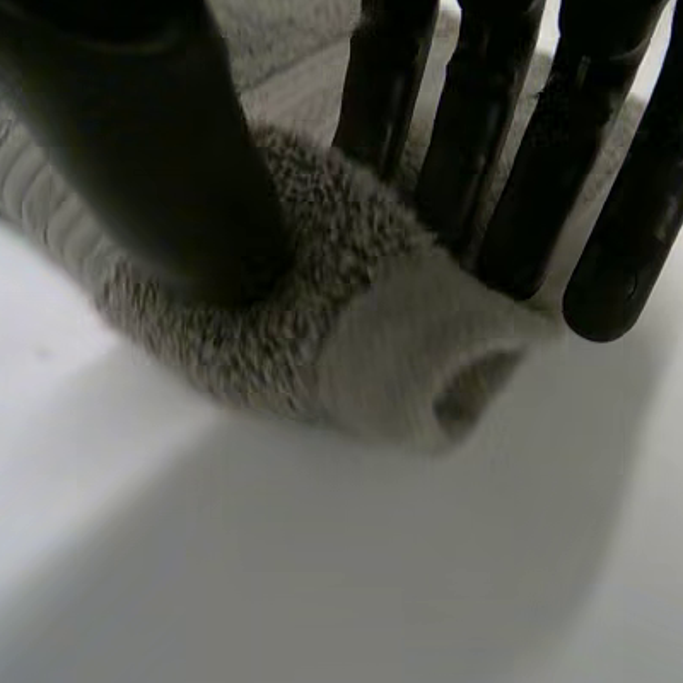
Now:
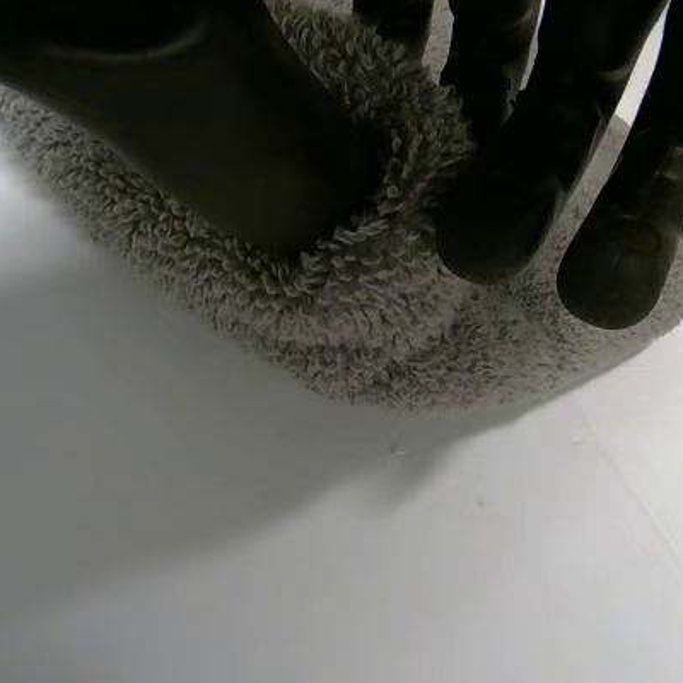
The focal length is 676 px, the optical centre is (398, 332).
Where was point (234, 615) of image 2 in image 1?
out of view
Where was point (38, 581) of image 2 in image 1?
out of view
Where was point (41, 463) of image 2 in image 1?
out of view
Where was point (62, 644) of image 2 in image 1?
out of view
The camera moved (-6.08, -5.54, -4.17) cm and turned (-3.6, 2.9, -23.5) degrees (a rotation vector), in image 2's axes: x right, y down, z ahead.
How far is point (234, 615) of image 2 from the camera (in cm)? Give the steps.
In image 1: out of view, so can't triangulate
Depth by eye ≈ 11.6 cm
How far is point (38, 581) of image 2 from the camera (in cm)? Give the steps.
In image 1: out of view, so can't triangulate
Depth by eye ≈ 10.3 cm
